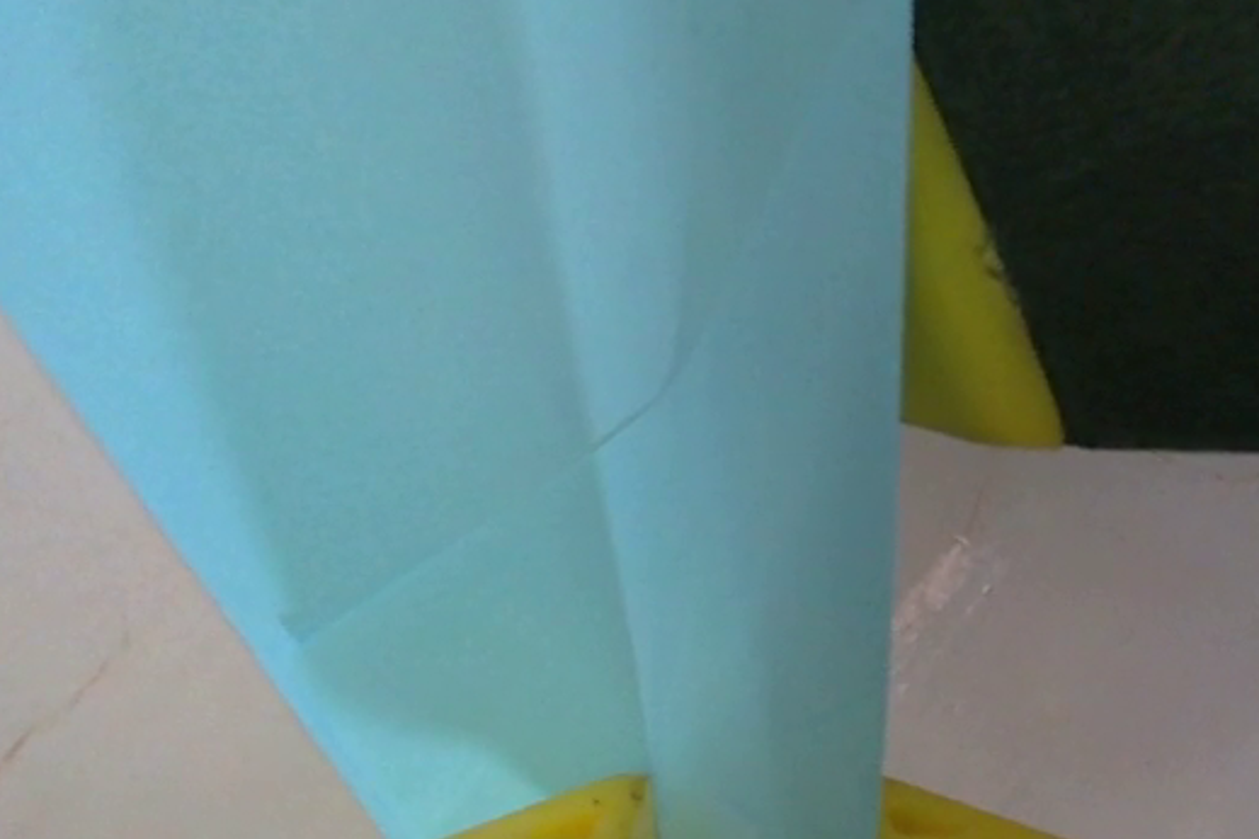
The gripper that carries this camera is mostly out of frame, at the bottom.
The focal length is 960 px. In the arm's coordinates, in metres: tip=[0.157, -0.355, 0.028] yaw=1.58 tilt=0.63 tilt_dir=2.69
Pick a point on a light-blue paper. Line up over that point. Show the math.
Light-blue paper: at (447, 233)
Going straight down, the gripper lands at: (742, 824)
Offset right in the image ≈ -0.028 m
Offset up in the image ≈ 0.057 m
Image right, in the arm's axes = (cos(yaw), sin(yaw)) = (cos(1.58), sin(1.58)) = (-0.009, 1.000)
Image up, in the arm's axes = (-sin(yaw), cos(yaw)) = (-1.000, -0.009)
Move = offset right × image right + offset up × image up = -0.028 × (-0.009, 1.000) + 0.057 × (-1.000, -0.009) = (-0.057, -0.029) m
Goal = tip + move = (0.157, -0.355) + (-0.057, -0.029) = (0.100, -0.384) m
Length of the move = √((-0.057)² + (-0.029)²) = 0.064 m
Lined up before the move (within 0.02 m)? 0.064 ≥ 0.02, so no
